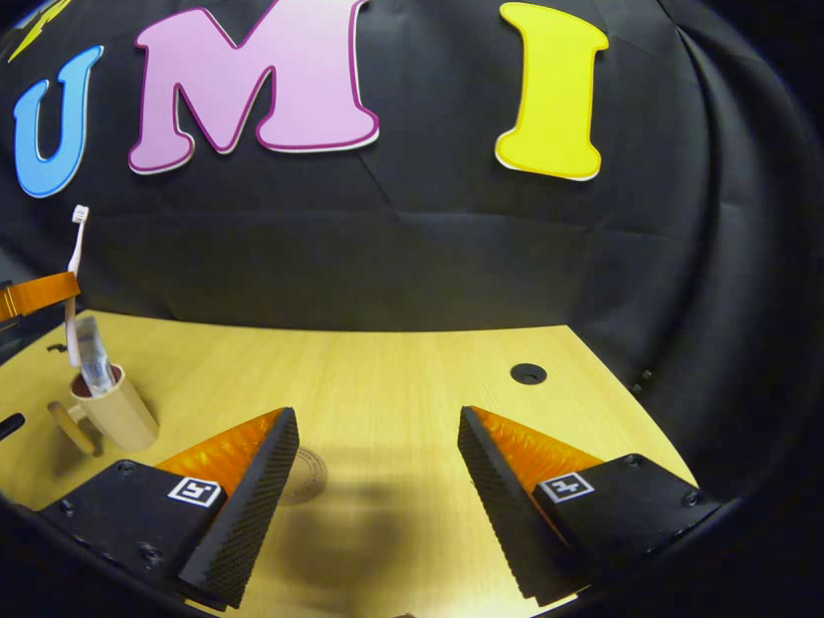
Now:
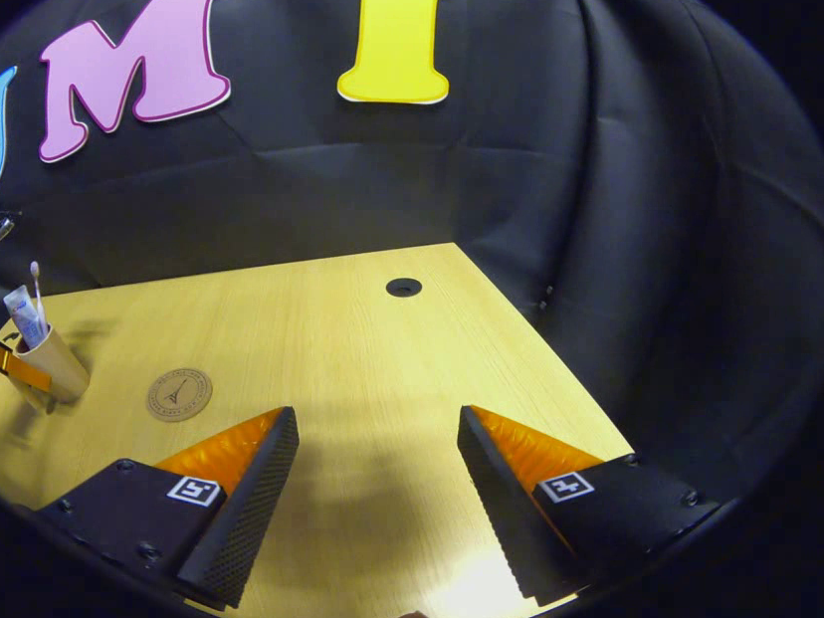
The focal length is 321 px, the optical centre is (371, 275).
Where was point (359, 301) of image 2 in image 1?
[483, 384]
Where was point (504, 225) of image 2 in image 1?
[619, 309]
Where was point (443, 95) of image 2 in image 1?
[594, 172]
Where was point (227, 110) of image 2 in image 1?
[371, 155]
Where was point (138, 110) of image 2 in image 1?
[263, 134]
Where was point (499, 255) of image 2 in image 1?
[610, 341]
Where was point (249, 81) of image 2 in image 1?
[398, 123]
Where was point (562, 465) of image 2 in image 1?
on the gripper
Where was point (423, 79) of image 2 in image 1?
[579, 152]
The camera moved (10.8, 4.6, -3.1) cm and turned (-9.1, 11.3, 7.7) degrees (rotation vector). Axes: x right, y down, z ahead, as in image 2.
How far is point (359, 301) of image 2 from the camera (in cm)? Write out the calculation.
In image 1: (483, 384)
Lens distortion: too large to triangulate
Depth by eye ≈ 45.5 cm
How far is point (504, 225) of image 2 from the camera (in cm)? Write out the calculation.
In image 1: (619, 309)
Lens distortion: too large to triangulate
Depth by eye ≈ 57.4 cm
